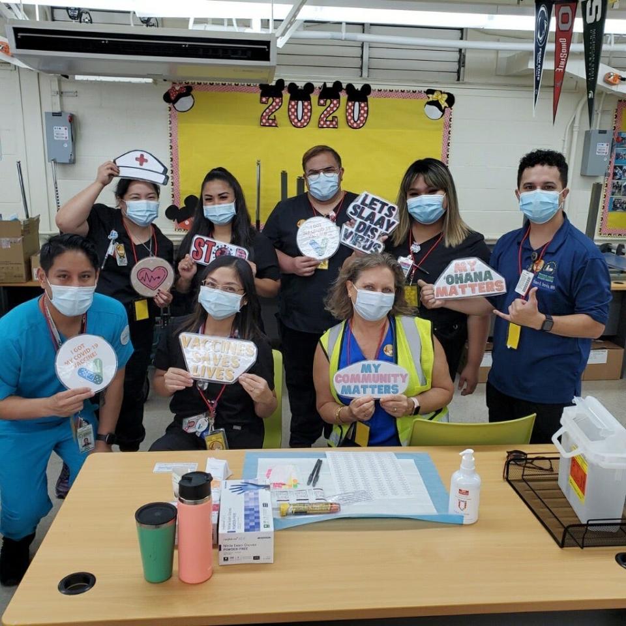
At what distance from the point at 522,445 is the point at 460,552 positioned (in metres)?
0.68

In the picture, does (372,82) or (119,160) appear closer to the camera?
(119,160)

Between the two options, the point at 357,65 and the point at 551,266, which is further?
the point at 357,65

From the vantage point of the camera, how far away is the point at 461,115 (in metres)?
5.50

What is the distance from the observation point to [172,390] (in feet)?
7.18

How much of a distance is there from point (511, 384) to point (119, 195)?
7.15ft

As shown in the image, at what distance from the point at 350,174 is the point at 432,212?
9.34ft

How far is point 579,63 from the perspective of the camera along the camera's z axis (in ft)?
16.5

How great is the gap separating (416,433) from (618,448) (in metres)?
0.67

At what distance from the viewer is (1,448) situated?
2188 mm

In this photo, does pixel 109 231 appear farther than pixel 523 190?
Yes

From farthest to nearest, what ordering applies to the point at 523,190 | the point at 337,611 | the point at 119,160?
the point at 119,160
the point at 523,190
the point at 337,611

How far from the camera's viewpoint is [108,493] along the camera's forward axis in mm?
1629

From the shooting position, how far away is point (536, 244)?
244 cm

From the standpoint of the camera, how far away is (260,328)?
2529 mm

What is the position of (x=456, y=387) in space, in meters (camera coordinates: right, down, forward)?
(1.25, 0.65, 4.88)

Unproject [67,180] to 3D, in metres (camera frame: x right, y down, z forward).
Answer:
(-2.30, -1.24, 5.27)

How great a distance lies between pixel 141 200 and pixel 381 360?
5.19 ft

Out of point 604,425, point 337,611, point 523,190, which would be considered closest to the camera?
point 337,611

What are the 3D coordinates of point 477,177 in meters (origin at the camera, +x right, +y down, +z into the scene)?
(1.66, -1.36, 5.66)

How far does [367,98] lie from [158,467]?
4479 millimetres

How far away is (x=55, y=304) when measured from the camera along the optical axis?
2193mm

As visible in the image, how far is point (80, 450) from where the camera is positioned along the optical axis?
2.29 meters
